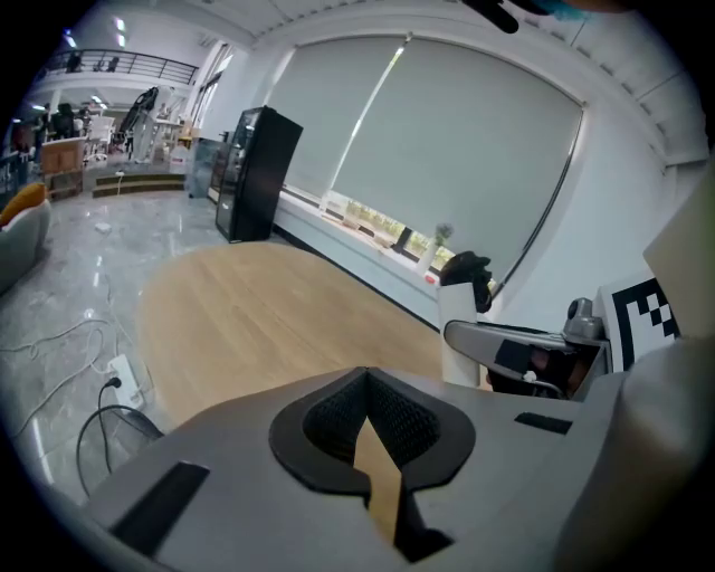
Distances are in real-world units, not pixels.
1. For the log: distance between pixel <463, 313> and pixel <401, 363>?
Roughly 197mm.
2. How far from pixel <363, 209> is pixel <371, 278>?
It's about 633mm.
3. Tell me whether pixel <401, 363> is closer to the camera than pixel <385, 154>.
yes
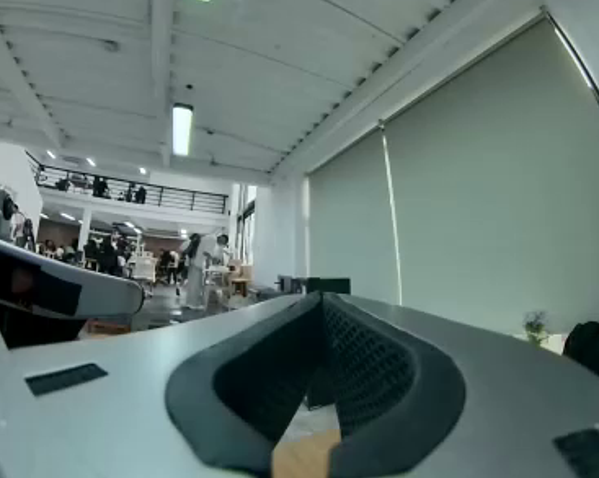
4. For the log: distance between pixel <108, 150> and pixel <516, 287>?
Roughly 5064mm.
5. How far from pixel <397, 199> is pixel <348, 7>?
It's about 1614mm.
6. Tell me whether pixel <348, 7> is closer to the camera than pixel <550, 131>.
no
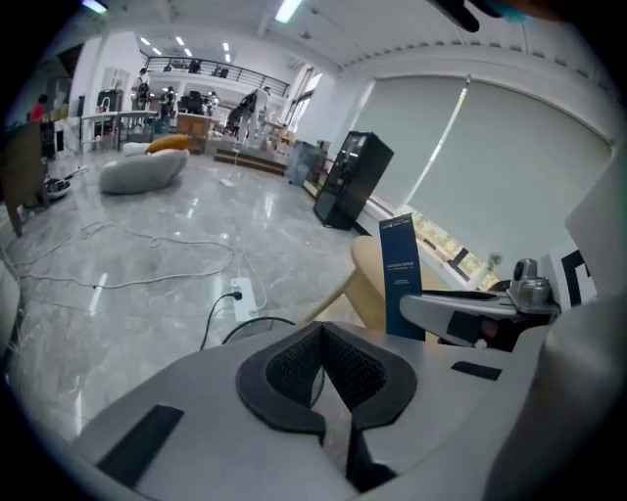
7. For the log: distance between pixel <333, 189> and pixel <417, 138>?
Roughly 1267mm.
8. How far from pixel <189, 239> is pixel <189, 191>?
It's about 735mm.
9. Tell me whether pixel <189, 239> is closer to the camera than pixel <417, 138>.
yes
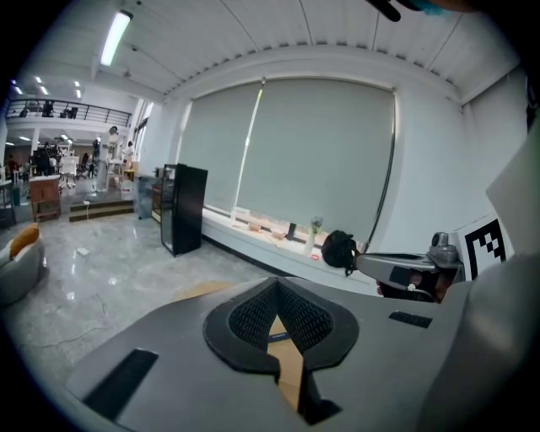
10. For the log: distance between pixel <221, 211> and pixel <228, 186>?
Roughly 443mm.
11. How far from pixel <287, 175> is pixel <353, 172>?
It's about 713mm.
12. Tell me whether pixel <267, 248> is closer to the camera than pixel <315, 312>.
no
